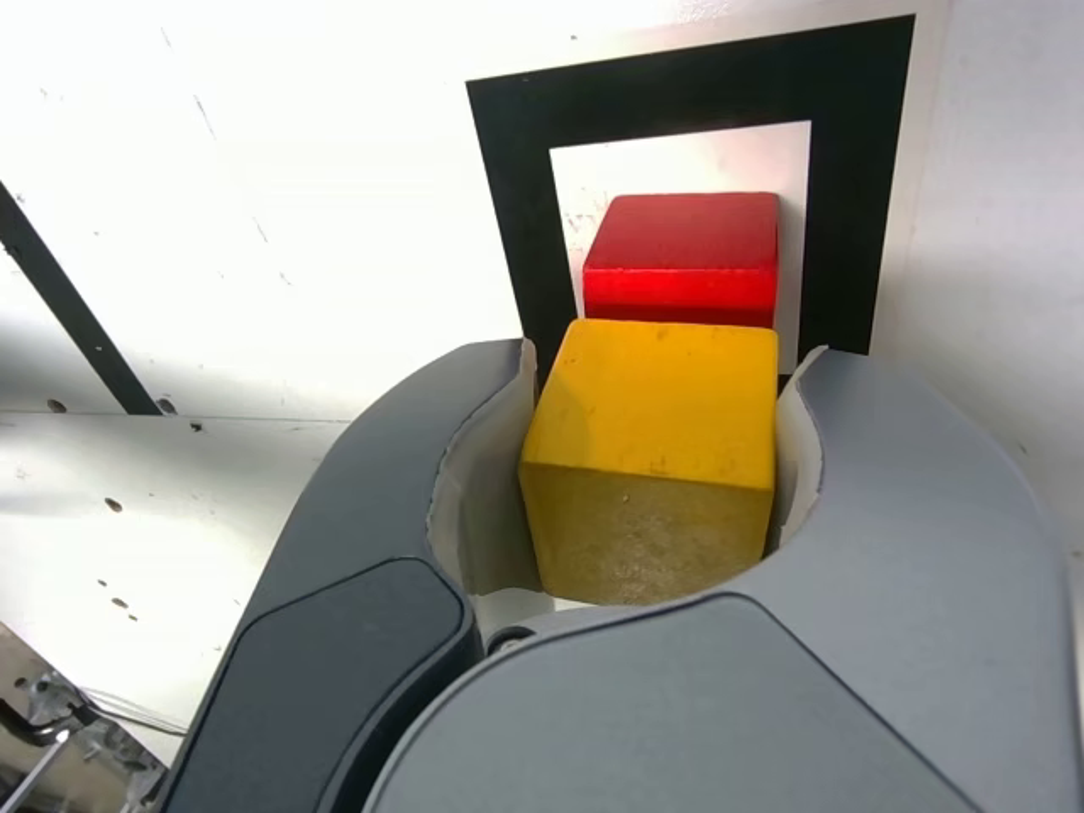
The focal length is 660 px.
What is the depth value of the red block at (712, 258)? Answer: About 0.136m
